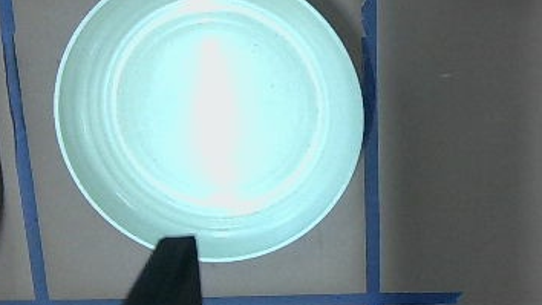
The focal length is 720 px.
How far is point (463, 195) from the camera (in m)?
0.493
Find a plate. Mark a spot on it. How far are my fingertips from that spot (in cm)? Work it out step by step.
Where the fingertips would meet: pixel (412, 254), depth ~ 15.9 cm
Plate: pixel (207, 98), depth ~ 47.2 cm
Forward = object depth - fingertip depth = 47.2 - 15.9 = 31.3 cm
Right of the fingertips ~ -11.3 cm
Down from the fingertips ~ -2.7 cm
Straight-line distance = sqrt(forward**2 + right**2 + down**2) = sqrt(31.3**2 + (-11.3)**2 + (-2.7)**2) = 33.4 cm
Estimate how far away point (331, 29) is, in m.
0.445
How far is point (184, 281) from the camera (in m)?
0.132
